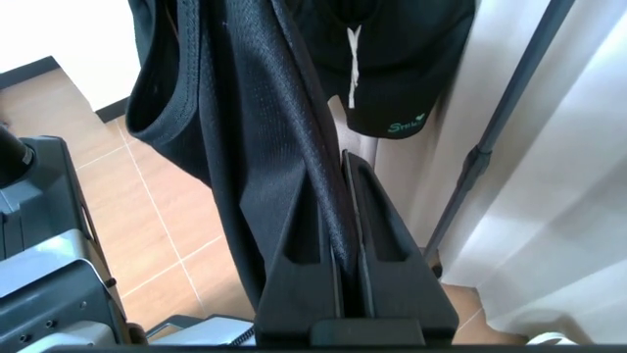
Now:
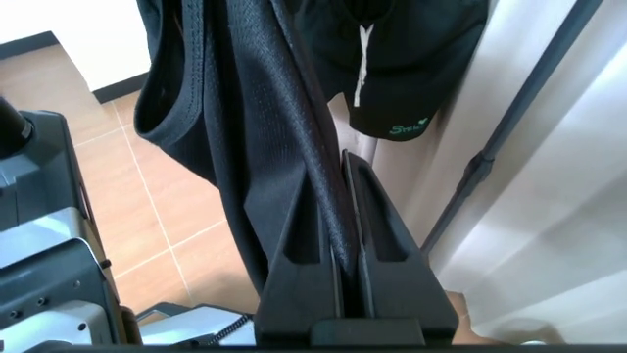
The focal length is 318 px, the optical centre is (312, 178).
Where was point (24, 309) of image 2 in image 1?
[33, 332]
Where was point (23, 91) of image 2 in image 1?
[26, 117]
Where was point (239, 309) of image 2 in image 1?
[251, 317]
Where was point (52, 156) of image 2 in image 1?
[53, 180]
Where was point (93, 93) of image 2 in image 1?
[96, 113]
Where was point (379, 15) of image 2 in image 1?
[366, 15]
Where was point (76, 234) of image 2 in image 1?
[80, 255]
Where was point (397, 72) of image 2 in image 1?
[390, 70]
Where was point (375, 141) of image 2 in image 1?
[376, 140]
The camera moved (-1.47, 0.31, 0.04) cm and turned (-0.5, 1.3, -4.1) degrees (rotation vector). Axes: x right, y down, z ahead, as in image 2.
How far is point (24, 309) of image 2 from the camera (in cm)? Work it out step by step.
Same point in image 1: (33, 332)
Lens distortion: too large to triangulate
Depth ≈ 34.0 cm
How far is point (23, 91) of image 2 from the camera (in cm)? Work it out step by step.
Same point in image 1: (26, 117)
Lens distortion: too large to triangulate
Depth ≈ 170.9 cm
